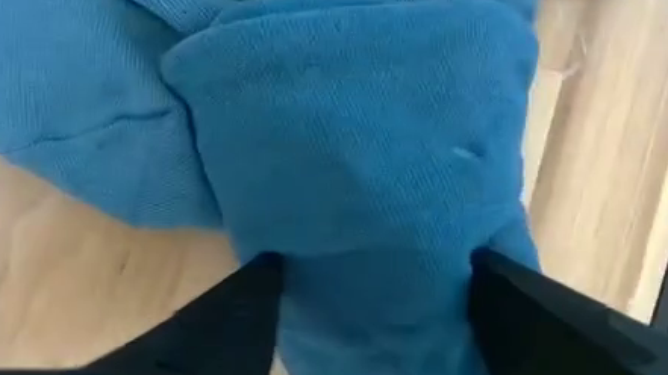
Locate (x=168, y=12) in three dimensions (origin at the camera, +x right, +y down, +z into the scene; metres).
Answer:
(-0.030, -0.032, 0.089)

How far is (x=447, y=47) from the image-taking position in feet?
0.277

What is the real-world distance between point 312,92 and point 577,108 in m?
0.086

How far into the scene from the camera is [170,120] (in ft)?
0.300

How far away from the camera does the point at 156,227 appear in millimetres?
103

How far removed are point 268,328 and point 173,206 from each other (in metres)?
0.032

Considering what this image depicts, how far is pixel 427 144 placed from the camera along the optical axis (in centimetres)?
8.7

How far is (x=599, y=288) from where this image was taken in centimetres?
14.4

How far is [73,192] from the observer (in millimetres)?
97

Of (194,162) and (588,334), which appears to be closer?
(588,334)

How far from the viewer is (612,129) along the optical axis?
0.138m

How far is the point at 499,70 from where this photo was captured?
0.088 metres

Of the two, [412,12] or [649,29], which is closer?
[412,12]

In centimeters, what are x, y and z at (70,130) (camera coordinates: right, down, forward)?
(-5.0, -1.1, 9.1)

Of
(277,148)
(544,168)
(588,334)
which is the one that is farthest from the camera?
(544,168)

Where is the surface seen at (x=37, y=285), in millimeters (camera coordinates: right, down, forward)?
(-66, 22, 107)

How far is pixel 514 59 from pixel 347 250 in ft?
0.153

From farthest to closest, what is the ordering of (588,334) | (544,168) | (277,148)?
(544,168)
(277,148)
(588,334)

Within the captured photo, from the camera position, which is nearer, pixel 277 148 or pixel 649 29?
pixel 277 148

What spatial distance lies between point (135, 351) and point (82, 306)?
0.193ft

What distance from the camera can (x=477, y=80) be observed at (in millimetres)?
86

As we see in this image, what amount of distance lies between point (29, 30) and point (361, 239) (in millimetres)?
72

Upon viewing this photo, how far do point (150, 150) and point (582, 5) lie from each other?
0.115 meters
